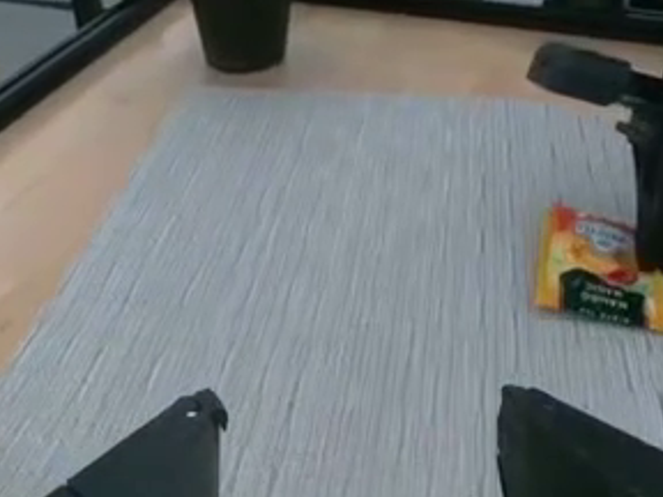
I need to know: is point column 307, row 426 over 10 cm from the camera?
Yes
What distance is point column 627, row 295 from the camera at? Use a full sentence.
The range from the camera to point column 627, row 295 is 37.4 cm.
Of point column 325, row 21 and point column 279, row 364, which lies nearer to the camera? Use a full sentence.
Between point column 325, row 21 and point column 279, row 364, the one more in the foreground is point column 279, row 364.
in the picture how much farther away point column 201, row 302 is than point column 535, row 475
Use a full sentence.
The distance from the camera to point column 201, row 302 minus the distance to point column 535, row 475 comes out to 28.1 cm.
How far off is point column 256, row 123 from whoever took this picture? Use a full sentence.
Point column 256, row 123 has a depth from the camera of 51.6 cm.
